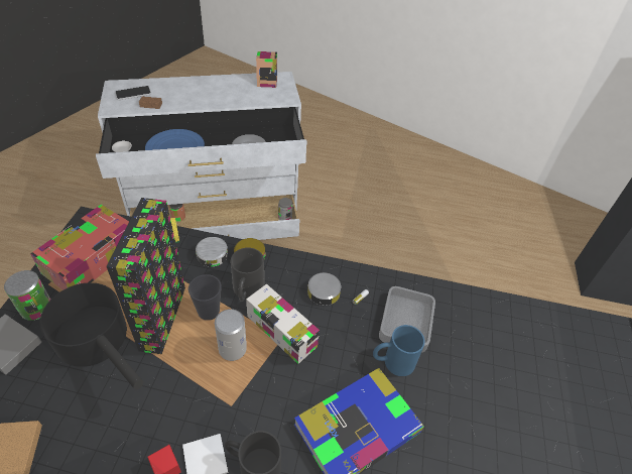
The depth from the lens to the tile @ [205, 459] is 1.01 m.
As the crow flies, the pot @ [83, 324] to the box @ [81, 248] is 0.19 m.
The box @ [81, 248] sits 1.25 m from the camera.
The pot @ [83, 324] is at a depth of 1.20 m.
